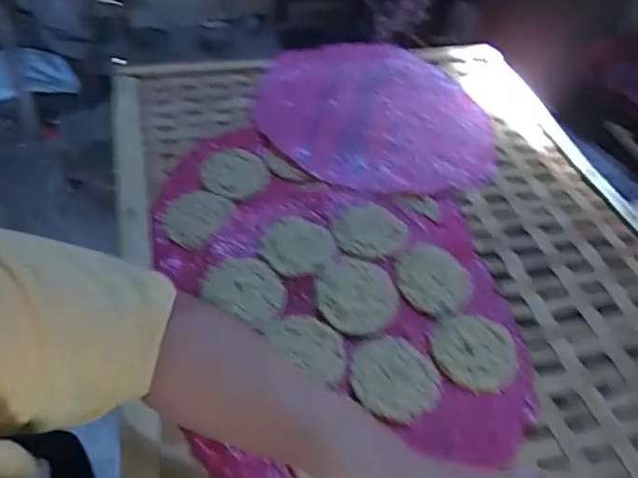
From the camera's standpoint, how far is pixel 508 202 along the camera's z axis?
2.228ft

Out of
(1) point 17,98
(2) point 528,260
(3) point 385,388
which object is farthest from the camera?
(1) point 17,98

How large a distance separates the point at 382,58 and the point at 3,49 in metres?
2.08

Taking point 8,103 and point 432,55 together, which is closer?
point 432,55

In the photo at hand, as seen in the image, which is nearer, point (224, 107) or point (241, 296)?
point (241, 296)

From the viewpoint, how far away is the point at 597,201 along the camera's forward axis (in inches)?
27.91

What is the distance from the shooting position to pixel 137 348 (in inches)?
12.41

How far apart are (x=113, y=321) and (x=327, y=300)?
254mm

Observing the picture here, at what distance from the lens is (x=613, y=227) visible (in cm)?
67.9

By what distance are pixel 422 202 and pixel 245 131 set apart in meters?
0.25

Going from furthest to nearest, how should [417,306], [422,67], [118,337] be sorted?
[422,67] > [417,306] > [118,337]

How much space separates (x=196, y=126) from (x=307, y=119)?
0.504ft

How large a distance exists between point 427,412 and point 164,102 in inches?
21.02

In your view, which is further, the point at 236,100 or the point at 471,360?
the point at 236,100

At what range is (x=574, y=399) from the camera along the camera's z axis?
0.51m

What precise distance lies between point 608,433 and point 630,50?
1.65m

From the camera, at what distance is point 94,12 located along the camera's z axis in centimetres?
226.4

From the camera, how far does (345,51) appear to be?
85.8 centimetres

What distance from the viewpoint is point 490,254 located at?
2.044ft

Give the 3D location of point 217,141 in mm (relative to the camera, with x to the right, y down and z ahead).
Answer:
(-130, -125, 685)

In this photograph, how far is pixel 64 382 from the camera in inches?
10.95

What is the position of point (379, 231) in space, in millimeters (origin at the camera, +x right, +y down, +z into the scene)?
(65, -8, 586)

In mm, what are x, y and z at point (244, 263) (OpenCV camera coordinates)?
(-75, 25, 540)
